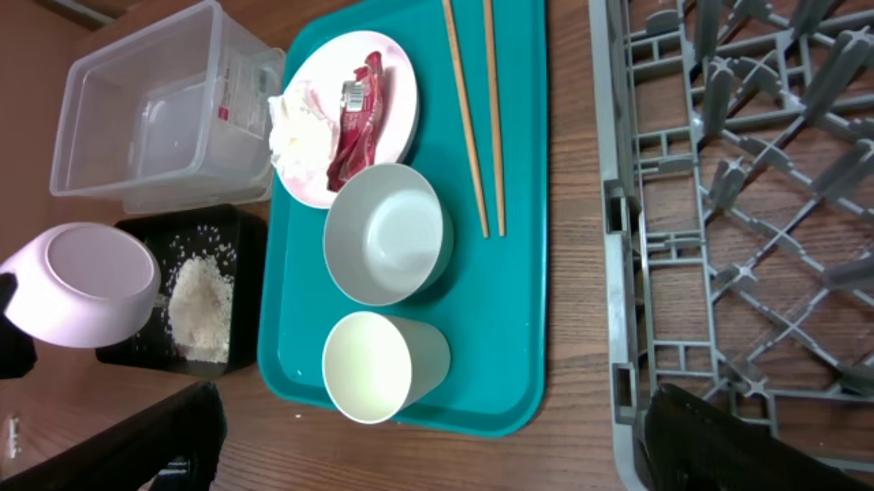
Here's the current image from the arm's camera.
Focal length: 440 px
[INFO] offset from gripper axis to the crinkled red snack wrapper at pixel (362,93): 7 cm to the left; 2 cm up
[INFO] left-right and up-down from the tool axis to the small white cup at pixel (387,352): 3 cm to the left; 13 cm down
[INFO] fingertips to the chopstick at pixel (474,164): 31 cm
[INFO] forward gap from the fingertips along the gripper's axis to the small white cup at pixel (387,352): 18 cm
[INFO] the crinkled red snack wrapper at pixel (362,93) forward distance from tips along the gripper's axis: 40 cm
